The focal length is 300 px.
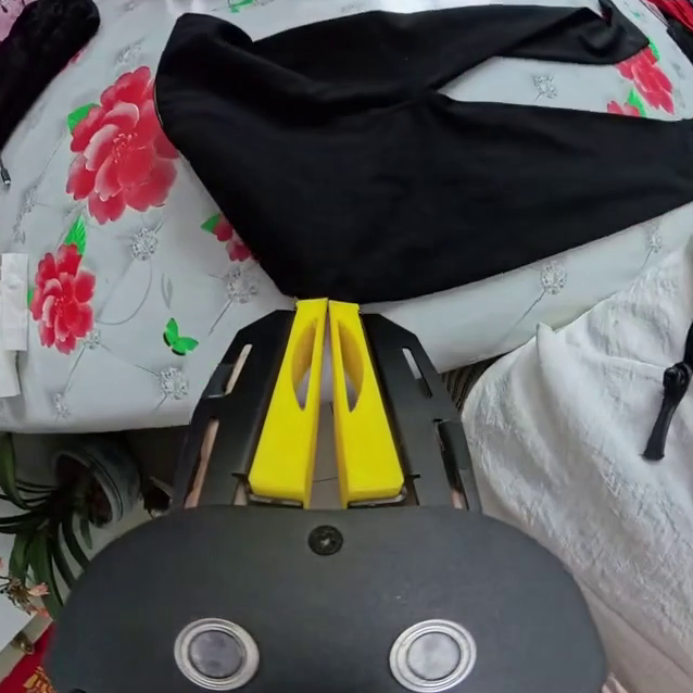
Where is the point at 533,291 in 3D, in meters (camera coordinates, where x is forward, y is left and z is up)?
(0.266, -0.186, 0.049)

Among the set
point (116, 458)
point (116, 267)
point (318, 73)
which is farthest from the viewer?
point (116, 458)

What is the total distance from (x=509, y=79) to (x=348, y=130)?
0.705ft

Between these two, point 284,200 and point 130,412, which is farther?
point 130,412

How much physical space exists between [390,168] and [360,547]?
0.284 m

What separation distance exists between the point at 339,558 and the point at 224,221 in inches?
11.34

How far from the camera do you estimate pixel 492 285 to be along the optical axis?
266 mm

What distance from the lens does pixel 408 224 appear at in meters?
0.256

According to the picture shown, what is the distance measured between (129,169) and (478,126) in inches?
15.06

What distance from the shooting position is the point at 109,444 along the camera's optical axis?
73.1 cm

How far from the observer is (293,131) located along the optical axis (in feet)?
0.783

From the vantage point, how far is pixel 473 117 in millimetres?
241

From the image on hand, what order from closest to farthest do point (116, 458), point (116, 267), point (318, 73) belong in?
point (318, 73)
point (116, 267)
point (116, 458)

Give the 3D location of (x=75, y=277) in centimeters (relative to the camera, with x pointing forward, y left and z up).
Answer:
(26.7, 32.1, 7.0)

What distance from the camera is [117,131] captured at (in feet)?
0.773

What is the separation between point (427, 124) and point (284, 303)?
0.741ft

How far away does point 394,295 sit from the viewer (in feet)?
0.874

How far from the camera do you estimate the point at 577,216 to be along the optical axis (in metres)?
0.254

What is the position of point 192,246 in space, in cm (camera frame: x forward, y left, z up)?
(26.3, 15.1, 9.5)

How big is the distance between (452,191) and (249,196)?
18.8 cm

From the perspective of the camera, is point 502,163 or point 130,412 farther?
point 130,412

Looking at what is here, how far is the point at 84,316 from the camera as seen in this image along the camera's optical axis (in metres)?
0.272
